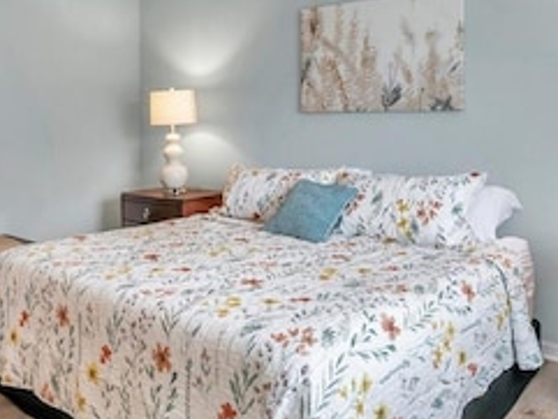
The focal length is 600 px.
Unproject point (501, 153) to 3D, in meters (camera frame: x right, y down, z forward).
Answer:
(1.18, -0.33, 3.44)

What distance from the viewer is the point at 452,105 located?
138 inches

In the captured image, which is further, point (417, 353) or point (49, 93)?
point (49, 93)

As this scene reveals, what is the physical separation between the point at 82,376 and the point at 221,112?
2713mm

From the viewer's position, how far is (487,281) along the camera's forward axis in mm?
2691

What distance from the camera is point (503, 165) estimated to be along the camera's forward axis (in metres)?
3.44

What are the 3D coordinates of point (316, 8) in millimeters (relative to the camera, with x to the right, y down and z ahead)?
(233, -1373, 3971)

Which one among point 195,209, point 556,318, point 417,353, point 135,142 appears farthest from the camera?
point 135,142

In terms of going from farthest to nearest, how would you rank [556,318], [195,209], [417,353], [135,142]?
[135,142] → [195,209] → [556,318] → [417,353]

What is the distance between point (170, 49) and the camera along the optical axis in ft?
16.1

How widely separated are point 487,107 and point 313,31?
123 cm

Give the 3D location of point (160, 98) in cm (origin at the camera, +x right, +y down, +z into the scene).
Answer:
(-91, -86, 444)

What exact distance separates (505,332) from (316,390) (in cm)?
148

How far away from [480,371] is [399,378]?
2.43 feet

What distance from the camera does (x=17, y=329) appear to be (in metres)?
2.63

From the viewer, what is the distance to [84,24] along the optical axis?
4.61 meters

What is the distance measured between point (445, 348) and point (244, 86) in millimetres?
2699

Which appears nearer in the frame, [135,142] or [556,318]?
[556,318]

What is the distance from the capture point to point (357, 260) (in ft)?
9.02

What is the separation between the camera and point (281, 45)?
4222 mm

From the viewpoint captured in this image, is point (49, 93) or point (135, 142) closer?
point (49, 93)

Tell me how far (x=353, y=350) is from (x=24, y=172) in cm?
334

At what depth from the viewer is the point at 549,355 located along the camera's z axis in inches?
135
